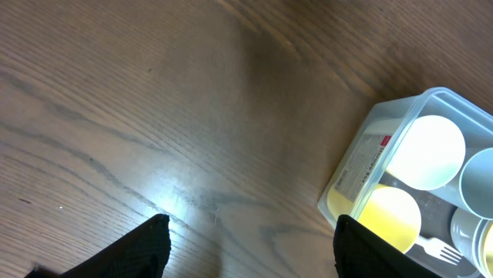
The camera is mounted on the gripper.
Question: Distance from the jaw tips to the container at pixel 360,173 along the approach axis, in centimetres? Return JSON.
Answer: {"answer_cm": 15.1}

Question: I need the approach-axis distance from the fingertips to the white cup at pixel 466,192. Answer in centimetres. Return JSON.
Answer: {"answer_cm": 14.0}

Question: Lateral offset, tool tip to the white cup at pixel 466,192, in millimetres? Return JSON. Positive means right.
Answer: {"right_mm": 231}

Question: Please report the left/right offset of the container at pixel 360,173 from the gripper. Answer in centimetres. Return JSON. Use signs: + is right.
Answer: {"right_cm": 11.9}

